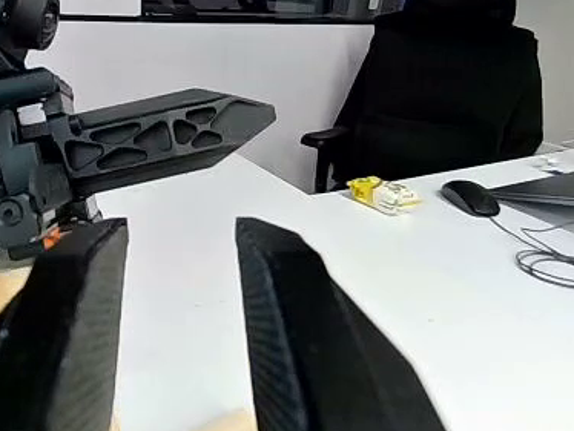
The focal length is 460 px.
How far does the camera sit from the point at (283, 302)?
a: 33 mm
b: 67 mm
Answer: b: 67 mm
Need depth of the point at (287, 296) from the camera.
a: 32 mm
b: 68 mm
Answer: b: 68 mm
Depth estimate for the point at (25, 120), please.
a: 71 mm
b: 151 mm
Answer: b: 151 mm
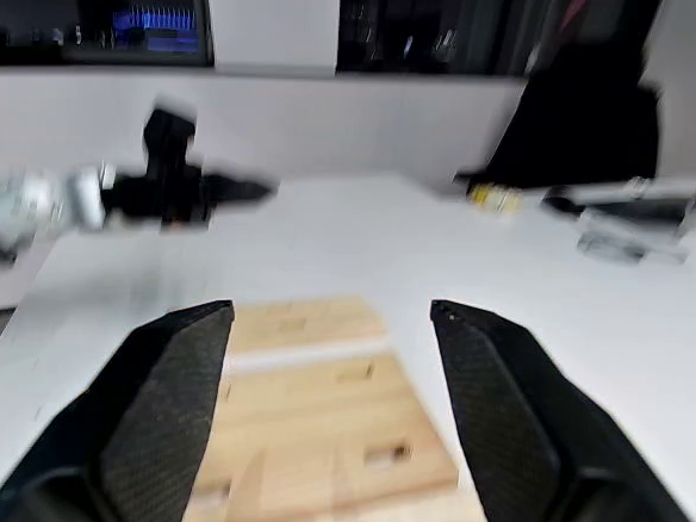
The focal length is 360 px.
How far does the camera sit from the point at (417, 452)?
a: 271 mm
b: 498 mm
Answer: a: 271 mm
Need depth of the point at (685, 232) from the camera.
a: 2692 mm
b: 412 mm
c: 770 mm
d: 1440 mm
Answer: c: 770 mm
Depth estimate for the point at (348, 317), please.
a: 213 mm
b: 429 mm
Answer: b: 429 mm
